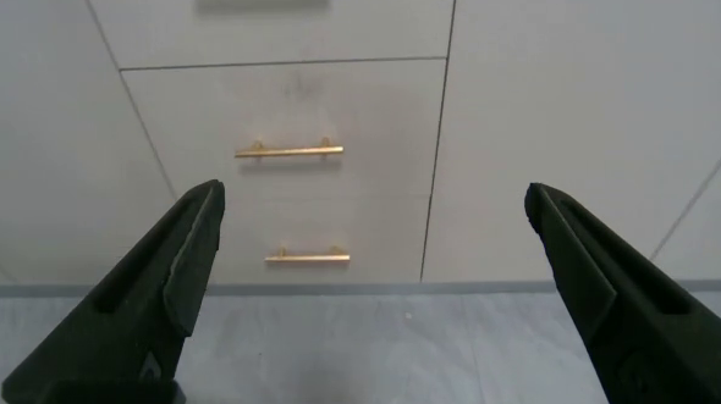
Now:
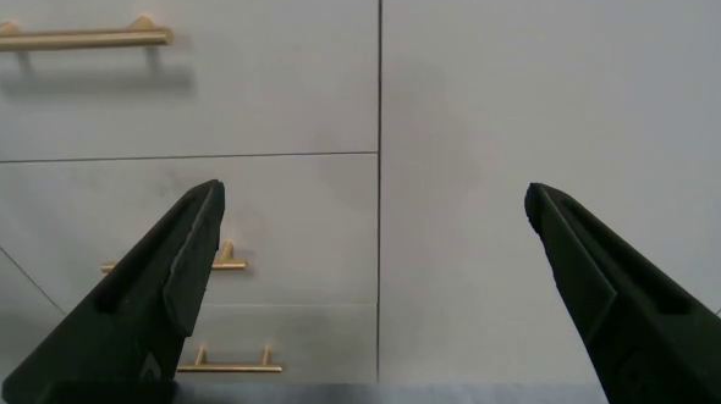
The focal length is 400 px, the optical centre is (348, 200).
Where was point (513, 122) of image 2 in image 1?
[536, 39]
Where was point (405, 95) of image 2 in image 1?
[466, 17]
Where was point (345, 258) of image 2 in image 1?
[407, 156]
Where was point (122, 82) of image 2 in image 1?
[285, 3]
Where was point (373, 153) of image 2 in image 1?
[442, 58]
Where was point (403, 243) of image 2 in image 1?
[451, 143]
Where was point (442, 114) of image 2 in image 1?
[489, 32]
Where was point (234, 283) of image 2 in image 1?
[323, 176]
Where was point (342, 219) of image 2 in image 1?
[410, 119]
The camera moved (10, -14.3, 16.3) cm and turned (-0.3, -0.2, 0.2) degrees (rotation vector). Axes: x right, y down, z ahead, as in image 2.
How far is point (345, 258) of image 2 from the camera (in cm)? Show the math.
Same point in image 1: (407, 156)
Lens distortion: small
With the camera's turn undone = (407, 156) rotated by (0.3, 0.2, -0.2) degrees = (408, 154)
Parallax in y = 154 - 258 = -104 px
Pixels from centre = 154 - 200 = -46 px
Depth = (focal length * move down - pixels from centre * move ahead) / parallax = (400 * (-14.3) - (-46) * 16.3) / (-104) = (-5720 - (-749.8)) / (-104) = -4970.2 / (-104) = 47.8 cm
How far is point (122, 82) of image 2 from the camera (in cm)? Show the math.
Same point in image 1: (285, 3)
Lens distortion: small
With the camera's turn undone = (285, 3) rotated by (0.3, 0.2, -0.2) degrees = (286, 1)
Parallax in x = 286 - 122 = 164 px
Pixels from centre = 286 - 348 = -62 px
Depth = (focal length * move right - pixels from centre * move ahead) / parallax = (400 * 10 - (-62) * 16.3) / 164 = (4000 - (-1010.6)) / 164 = 5010.6 / 164 = 30.6 cm
